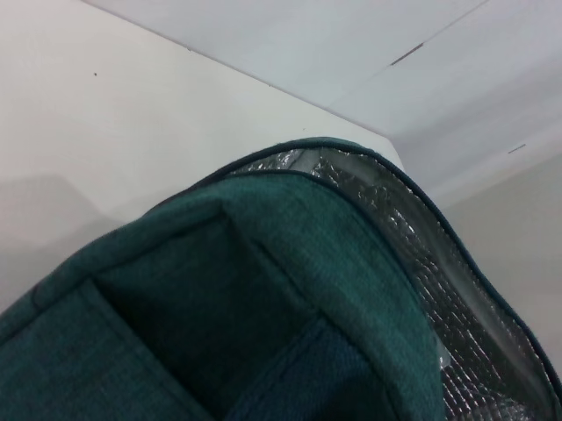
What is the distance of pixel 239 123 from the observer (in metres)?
0.50

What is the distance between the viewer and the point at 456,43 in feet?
2.13

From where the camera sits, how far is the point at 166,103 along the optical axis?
1.379 feet

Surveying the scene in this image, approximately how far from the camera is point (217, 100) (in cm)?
48.7

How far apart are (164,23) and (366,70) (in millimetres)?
279

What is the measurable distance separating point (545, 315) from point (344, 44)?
4.350 ft

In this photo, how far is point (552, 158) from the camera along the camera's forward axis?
1.54m

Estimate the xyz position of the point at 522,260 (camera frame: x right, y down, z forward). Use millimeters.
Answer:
(729, 140, 1595)

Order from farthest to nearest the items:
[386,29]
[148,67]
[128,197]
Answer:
[386,29] → [148,67] → [128,197]

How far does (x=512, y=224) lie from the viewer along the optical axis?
1.60 meters

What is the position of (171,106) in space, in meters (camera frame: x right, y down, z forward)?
(-0.082, -0.084, 0.424)

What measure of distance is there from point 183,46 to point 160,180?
0.534ft

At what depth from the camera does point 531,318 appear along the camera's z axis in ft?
5.22

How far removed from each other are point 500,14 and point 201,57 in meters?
0.36

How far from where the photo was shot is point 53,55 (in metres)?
0.34

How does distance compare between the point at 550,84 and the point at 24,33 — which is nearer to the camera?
the point at 24,33

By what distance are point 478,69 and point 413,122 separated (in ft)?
0.43

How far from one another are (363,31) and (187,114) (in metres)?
0.23

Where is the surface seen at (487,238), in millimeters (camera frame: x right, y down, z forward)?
(644, 77, 1634)

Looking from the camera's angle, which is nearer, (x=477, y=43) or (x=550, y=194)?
(x=477, y=43)

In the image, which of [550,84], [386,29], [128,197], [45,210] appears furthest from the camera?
[550,84]

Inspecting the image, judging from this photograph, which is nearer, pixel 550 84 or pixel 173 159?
pixel 173 159

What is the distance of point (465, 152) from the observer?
113.6cm
